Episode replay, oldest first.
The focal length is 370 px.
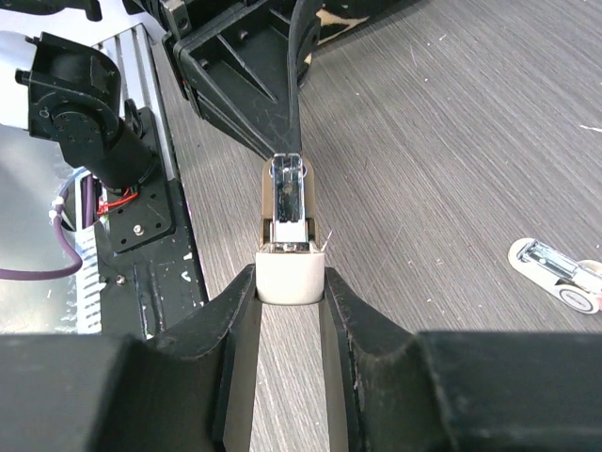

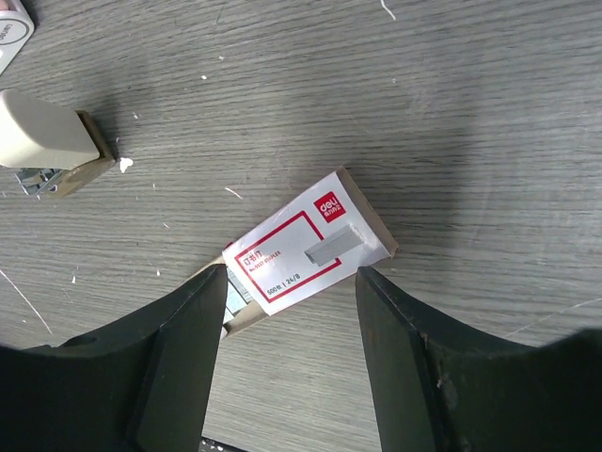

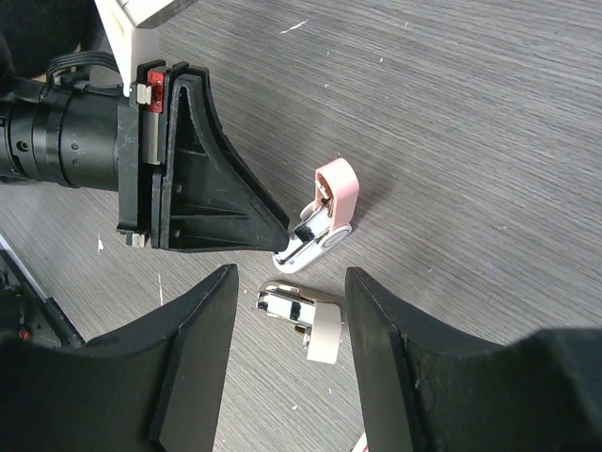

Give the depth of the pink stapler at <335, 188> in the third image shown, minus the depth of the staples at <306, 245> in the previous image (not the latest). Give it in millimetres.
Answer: 45mm
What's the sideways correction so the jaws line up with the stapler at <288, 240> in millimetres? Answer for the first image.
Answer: 1mm left
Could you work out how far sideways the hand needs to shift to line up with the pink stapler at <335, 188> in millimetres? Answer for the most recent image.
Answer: 23mm right
